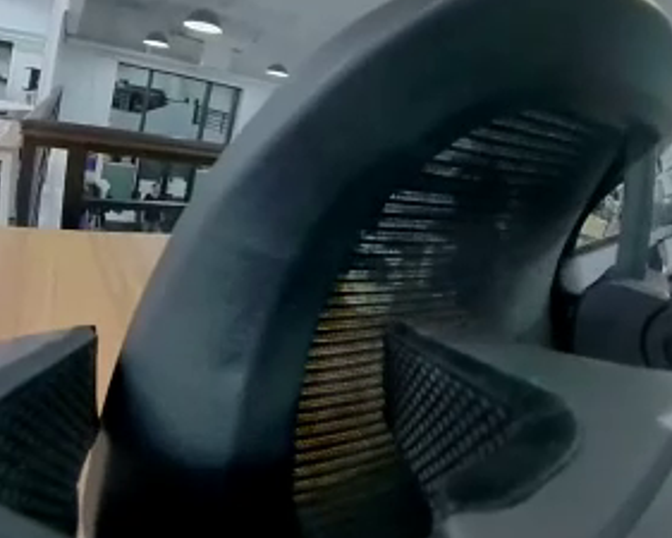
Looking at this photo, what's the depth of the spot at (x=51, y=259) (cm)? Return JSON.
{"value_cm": 66.2}
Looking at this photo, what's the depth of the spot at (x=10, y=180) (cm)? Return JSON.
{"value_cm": 135.1}
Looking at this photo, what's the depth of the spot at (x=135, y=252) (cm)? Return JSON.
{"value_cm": 83.6}
